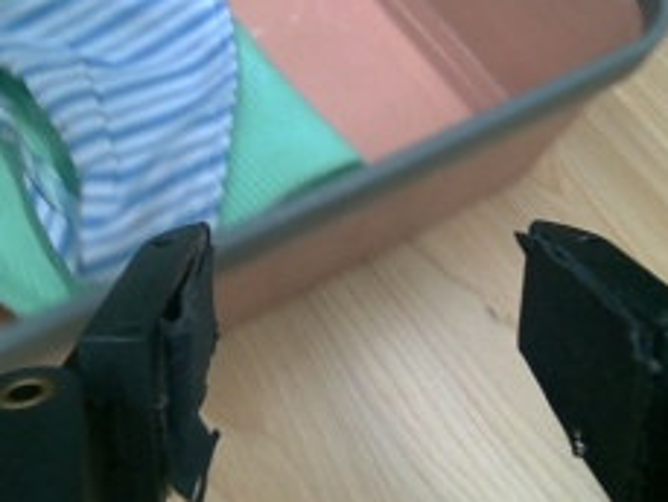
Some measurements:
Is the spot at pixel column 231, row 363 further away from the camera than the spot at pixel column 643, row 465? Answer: yes
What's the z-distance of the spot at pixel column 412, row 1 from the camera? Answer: about 310 mm
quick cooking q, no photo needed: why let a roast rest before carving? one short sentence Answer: Resting helps the meat hold on to its juices when it's cut.
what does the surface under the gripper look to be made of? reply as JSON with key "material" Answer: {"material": "wood"}
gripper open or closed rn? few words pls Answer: Open, jaws apart
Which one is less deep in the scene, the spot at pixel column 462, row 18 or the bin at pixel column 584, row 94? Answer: the bin at pixel column 584, row 94
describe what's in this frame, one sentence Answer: A wrist-camera view shows two black gripper jaws over a light wood surface, next to a pinkish bin with a grey rim that holds blue-and-white striped and green fabric.
